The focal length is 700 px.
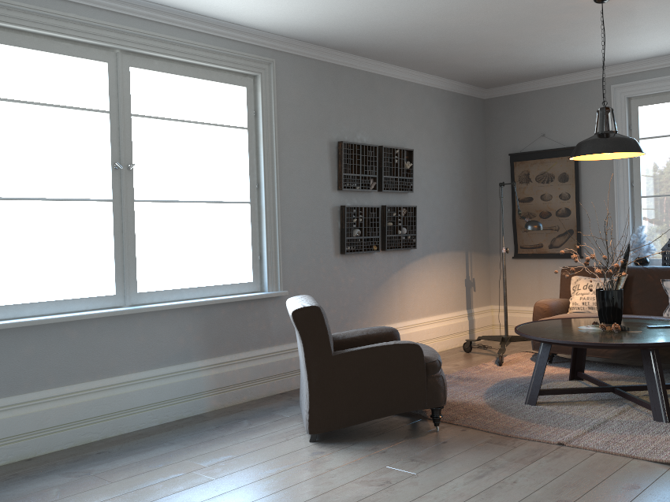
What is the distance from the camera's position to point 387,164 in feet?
20.8

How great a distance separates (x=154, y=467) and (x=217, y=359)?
131 cm

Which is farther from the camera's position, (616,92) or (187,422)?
(616,92)

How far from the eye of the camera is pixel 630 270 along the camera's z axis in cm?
610

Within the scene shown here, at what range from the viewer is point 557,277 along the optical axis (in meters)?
7.20

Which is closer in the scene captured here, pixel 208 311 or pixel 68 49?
pixel 68 49

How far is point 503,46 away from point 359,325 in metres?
2.69

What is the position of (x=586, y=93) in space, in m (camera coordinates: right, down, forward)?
(2.52, -1.58, 6.90)

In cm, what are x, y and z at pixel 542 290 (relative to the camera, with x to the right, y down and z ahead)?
(219, 42, 732)

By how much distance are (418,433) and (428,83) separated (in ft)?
12.8

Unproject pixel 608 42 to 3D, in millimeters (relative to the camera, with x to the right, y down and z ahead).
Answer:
(2308, -1759, 5803)

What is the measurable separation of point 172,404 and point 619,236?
4499mm

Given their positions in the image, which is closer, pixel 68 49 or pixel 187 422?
pixel 68 49

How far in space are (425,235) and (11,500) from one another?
4452 mm

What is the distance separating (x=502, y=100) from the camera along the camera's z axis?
7.55 metres

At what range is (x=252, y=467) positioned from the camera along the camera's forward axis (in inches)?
144

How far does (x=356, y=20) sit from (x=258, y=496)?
3.34 metres

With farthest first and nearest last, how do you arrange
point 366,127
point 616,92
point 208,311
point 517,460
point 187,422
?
point 616,92 > point 366,127 > point 208,311 > point 187,422 > point 517,460

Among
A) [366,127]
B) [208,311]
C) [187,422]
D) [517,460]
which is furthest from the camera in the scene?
[366,127]

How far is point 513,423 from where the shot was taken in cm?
423

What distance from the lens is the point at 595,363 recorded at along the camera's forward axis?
235 inches

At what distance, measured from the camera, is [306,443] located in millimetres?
4048

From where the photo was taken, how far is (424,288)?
6829mm
